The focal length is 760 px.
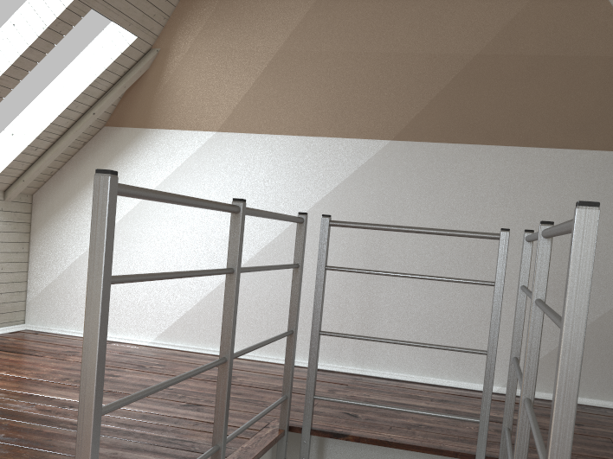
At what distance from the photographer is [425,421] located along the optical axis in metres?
3.20

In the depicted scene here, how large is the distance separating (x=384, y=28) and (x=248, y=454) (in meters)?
2.30

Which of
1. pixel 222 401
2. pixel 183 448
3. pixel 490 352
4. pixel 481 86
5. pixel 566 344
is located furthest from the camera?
pixel 481 86

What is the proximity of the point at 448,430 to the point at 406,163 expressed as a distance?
163cm

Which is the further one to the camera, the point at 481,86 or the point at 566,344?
the point at 481,86

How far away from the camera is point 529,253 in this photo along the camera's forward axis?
2662 mm

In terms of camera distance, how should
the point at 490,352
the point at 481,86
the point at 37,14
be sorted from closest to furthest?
1. the point at 490,352
2. the point at 37,14
3. the point at 481,86

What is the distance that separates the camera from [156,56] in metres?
4.25

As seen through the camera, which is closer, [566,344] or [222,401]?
[566,344]

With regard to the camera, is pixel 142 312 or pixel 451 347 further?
pixel 142 312

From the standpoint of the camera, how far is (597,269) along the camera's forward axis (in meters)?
3.97

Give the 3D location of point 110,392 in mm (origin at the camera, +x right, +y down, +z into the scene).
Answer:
(-841, 698, 3185)

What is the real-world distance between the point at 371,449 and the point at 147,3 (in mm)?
2409

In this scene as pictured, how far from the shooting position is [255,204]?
4.38 meters

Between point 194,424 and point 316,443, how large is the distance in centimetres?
67

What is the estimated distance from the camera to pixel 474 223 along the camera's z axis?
4.11 m

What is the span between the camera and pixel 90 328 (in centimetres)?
134

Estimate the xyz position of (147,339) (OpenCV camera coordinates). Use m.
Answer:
(-0.96, 0.66, 4.51)

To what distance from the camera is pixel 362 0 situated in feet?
12.5

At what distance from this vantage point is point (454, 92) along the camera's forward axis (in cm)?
398

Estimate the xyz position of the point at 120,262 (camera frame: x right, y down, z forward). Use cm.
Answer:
(-113, 20, 456)

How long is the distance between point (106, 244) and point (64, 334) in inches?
138

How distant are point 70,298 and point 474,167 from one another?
2515 mm
